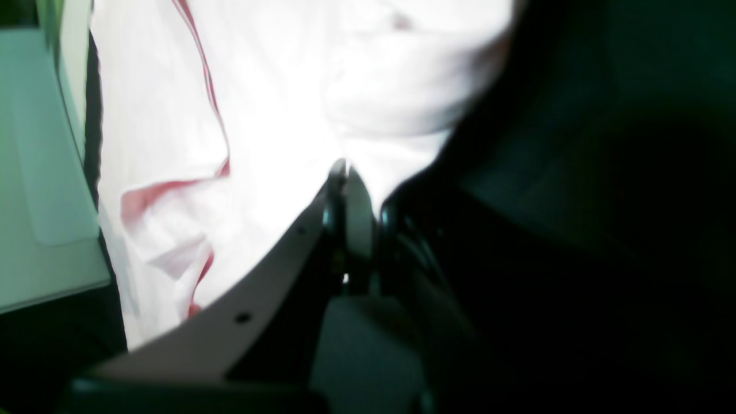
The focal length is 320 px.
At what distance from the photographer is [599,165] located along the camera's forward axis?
0.082 meters

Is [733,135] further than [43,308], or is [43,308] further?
[43,308]

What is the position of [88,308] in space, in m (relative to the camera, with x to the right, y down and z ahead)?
(-0.572, 0.206, 0.635)

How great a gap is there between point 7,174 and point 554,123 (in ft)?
3.165

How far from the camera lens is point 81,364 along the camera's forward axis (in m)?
0.604

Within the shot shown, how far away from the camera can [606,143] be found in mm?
80

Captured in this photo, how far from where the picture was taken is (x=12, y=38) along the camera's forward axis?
0.705m

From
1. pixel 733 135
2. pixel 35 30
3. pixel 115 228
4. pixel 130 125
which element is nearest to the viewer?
pixel 733 135

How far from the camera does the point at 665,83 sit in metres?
0.076

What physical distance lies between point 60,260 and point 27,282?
0.061 meters

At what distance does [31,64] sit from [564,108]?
107.9 cm

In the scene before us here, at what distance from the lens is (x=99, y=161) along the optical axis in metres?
0.513

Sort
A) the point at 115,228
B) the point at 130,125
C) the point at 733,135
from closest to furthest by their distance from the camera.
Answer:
the point at 733,135 → the point at 130,125 → the point at 115,228

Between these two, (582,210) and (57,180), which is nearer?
(582,210)

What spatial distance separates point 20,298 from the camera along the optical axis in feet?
1.908

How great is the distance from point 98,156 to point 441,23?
2.059 feet

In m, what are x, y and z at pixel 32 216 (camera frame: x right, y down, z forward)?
(-0.684, 0.019, 0.630)

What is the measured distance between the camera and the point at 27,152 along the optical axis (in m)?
0.659

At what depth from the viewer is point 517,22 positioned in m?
0.087

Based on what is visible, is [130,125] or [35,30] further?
[35,30]

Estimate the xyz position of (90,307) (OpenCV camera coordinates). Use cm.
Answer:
(-56.9, 20.5, 63.7)

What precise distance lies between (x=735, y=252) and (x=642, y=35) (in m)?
0.055

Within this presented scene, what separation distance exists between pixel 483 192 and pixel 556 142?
0.025m
